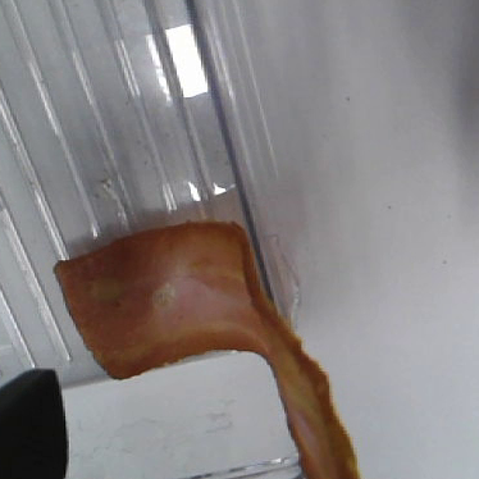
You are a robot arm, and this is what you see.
Prompt: How far is the bacon strip at <167, 295> laterally from where the fingertips are in cm?
Response: 3.2 centimeters to the left.

Prompt: If the end effector travels 10 centimeters straight along where it's pointed, does it stop short of the bacon strip at <167, 295>?
Response: Nope.

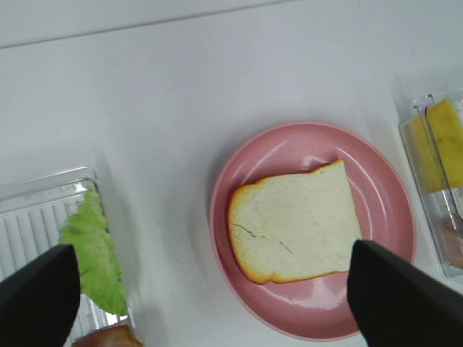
Prompt: How far is the plate at <310, 310> laterally from where the fingertips are in cm?
Response: 9.9 centimeters to the right.

Prompt: If the end effector travels 40 centimeters straight along where it's pointed, does it stop short of the bread slice at <295, 230>?
Response: Nope.

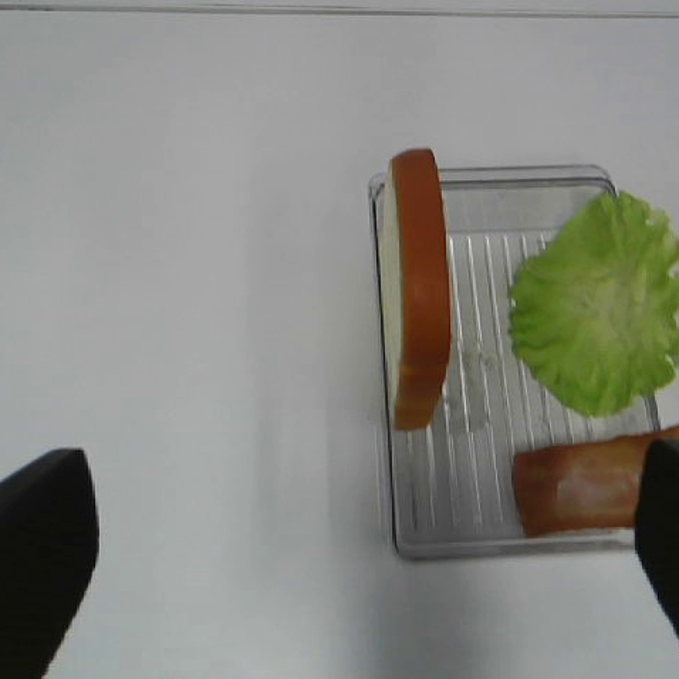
Prompt: How far is the lettuce at <598, 337> laterally from where the fingertips are in cm?
Response: 12.7 centimeters to the right.

Prompt: If the end effector travels 7 centimeters straight along where it's pointed, does it stop short of the bread slice at <412, 240>?
Response: Yep.

